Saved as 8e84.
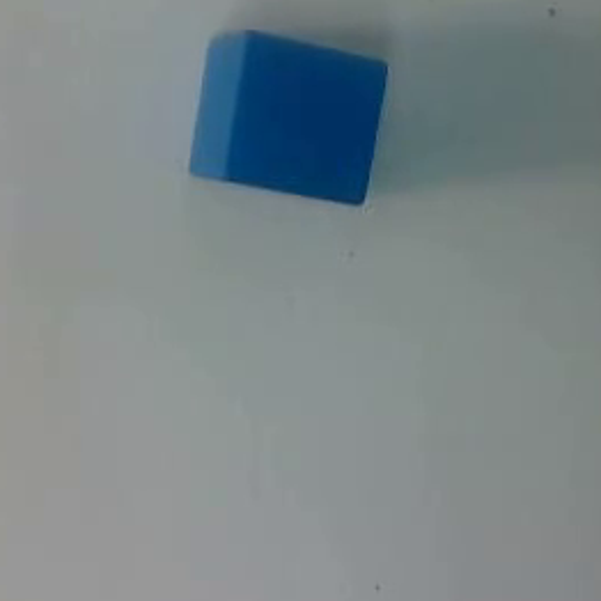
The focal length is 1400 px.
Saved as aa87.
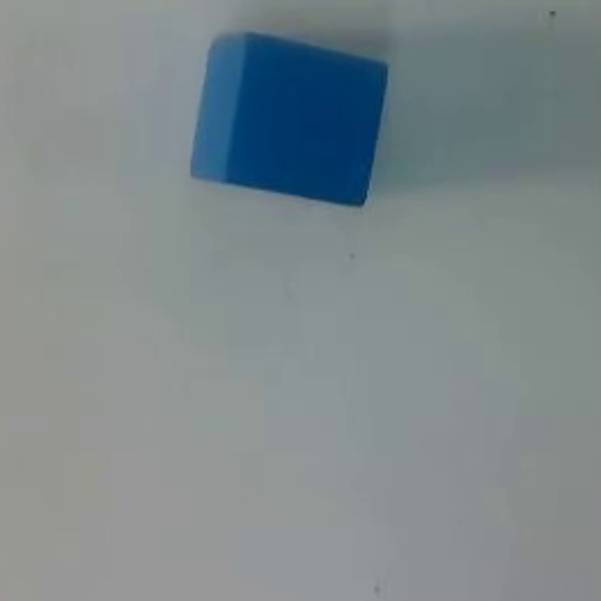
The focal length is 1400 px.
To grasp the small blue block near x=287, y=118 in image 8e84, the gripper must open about 37 mm.
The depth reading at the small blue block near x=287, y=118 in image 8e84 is 267 mm.
